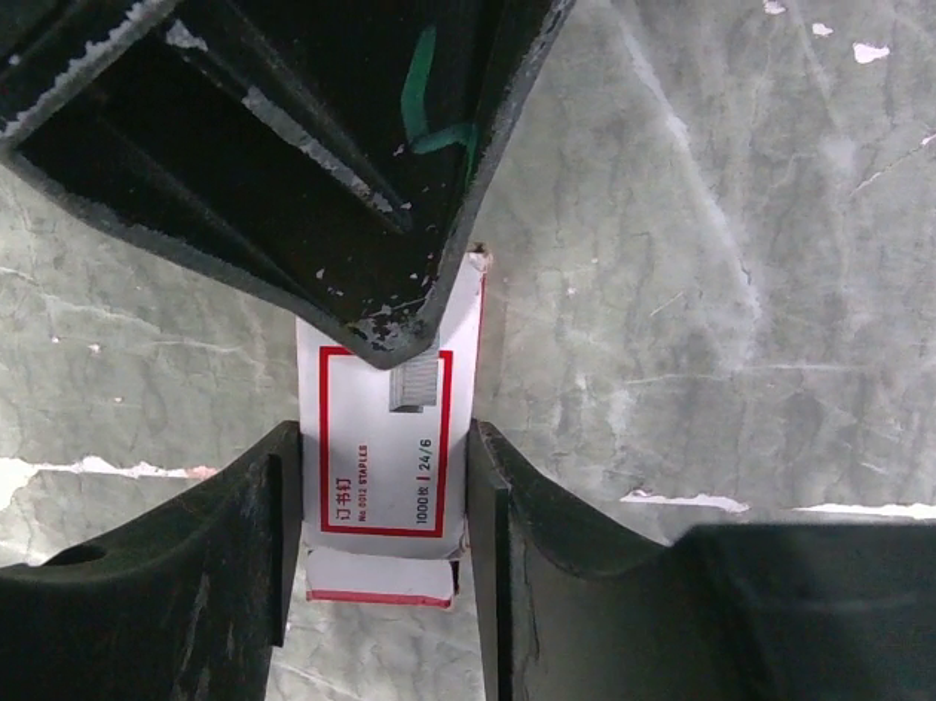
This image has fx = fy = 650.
> Work out how far the gripper fingertips are from the red-and-white box at (385, 419). Report lengths in cm.
1.4 cm
